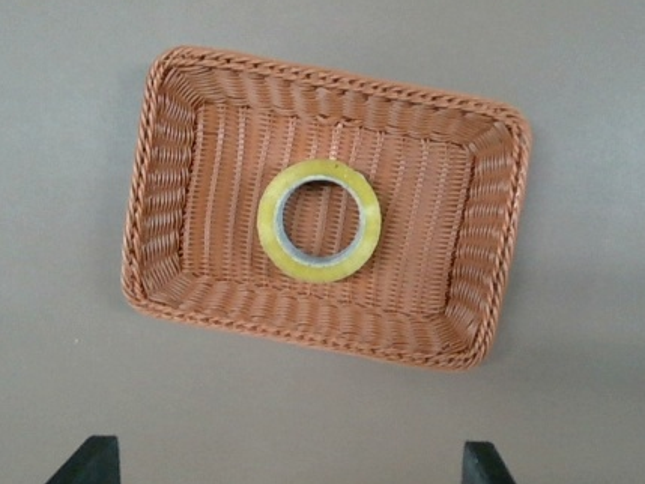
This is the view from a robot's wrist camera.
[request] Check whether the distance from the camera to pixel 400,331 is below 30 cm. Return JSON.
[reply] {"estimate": false}
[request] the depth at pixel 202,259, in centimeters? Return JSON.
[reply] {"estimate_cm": 58.6}
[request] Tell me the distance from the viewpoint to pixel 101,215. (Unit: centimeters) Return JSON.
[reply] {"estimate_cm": 58.9}
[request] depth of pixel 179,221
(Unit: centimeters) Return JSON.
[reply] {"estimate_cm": 58.1}
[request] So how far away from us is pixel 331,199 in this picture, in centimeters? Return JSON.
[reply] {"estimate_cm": 57.9}
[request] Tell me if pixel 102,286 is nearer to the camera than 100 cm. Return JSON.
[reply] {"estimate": true}
